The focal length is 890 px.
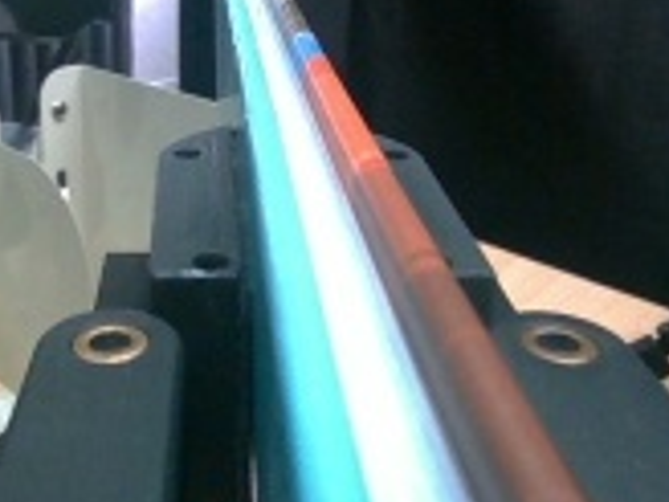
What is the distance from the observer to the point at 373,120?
1.69m

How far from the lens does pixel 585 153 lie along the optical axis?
1432 millimetres

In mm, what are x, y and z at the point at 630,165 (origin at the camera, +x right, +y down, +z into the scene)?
(434, -131, 1394)

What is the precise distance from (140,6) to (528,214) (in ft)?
5.00

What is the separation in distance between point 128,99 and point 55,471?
38.3 cm

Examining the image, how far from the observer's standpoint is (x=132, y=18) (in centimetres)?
255.6

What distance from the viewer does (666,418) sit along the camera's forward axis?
0.224 ft

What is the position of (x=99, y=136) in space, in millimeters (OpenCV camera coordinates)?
(-120, -58, 441)

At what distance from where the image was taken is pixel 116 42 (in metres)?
2.52

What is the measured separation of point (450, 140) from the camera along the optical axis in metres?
1.59

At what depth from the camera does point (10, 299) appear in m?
0.41

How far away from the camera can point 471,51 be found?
1.51m

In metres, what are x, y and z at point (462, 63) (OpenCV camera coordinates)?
(0.213, -0.320, 1.532)

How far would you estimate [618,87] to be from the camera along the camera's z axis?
1.38 m

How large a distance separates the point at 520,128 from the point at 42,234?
3.988 ft

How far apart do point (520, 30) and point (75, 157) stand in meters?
1.13
